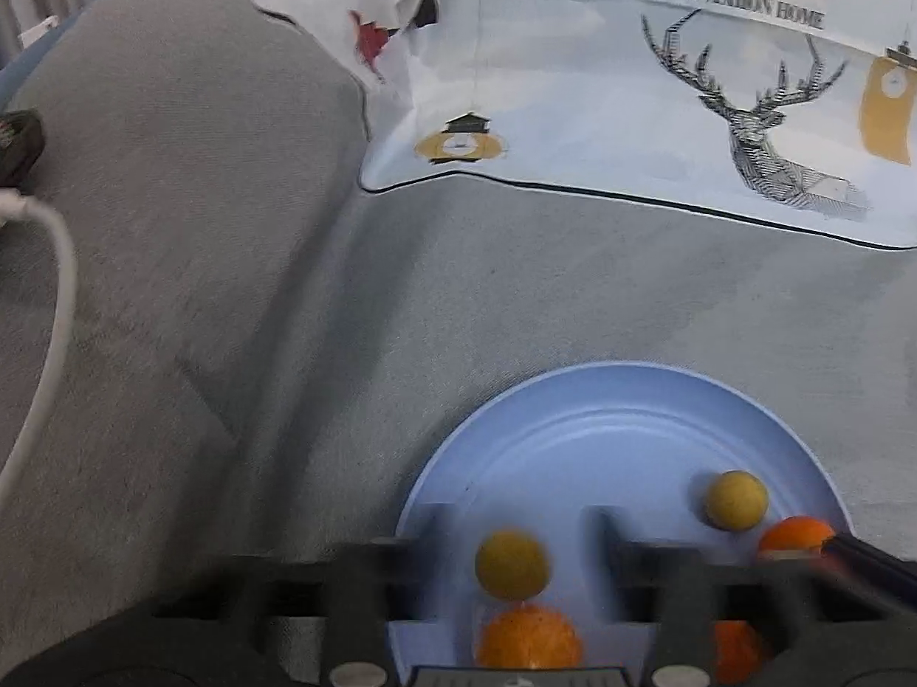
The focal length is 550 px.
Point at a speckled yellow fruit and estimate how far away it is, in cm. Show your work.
Position in the image: (510, 561)
Opposite edges: (475, 565), (548, 565)
Apparent size = 548 − 475 = 73 px
Physical size ≈ 2.7 cm
Distance = focal length × physical size / apparent size = 550 × 2.7 / 73 = 20.3 cm
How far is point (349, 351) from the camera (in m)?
0.254
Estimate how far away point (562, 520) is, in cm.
21.8
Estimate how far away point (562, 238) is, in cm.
31.2
